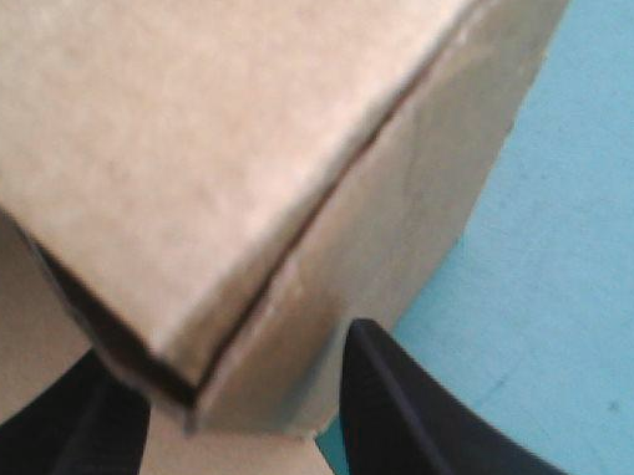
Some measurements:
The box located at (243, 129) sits 0.067 metres from the gripper's fingertips.
